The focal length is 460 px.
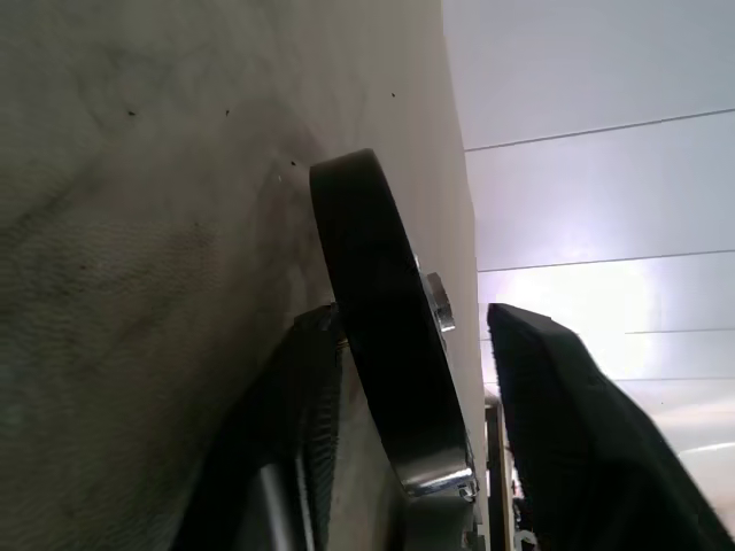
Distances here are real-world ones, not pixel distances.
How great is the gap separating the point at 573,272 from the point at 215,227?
0.94m

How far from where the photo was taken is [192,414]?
7.3 centimetres

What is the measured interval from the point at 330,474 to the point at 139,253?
5.4 cm

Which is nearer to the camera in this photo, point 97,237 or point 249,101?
point 97,237

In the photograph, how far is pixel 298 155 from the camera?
0.12 meters

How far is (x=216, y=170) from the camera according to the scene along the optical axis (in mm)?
87

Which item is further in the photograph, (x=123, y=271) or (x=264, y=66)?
(x=264, y=66)

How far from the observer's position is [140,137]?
6.9 cm

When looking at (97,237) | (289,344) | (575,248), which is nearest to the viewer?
(97,237)

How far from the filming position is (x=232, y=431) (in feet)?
0.24

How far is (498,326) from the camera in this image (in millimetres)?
104

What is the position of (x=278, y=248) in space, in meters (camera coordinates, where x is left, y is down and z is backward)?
(0.021, -0.007, -0.103)

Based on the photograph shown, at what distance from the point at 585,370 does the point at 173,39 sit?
89 millimetres

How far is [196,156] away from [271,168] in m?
0.03

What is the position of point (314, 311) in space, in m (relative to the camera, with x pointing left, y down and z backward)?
(0.013, 0.007, -0.100)

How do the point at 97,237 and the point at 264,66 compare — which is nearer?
the point at 97,237

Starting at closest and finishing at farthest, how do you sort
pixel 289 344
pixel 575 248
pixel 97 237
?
pixel 97 237 < pixel 289 344 < pixel 575 248

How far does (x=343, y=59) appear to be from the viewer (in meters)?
0.17

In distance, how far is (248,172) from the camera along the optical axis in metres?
0.10

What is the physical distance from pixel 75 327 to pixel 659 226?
964 millimetres

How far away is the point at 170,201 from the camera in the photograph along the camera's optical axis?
0.249ft

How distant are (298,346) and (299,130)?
0.06 m

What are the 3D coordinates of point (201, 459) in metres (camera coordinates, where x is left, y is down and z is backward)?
(0.028, 0.029, -0.074)
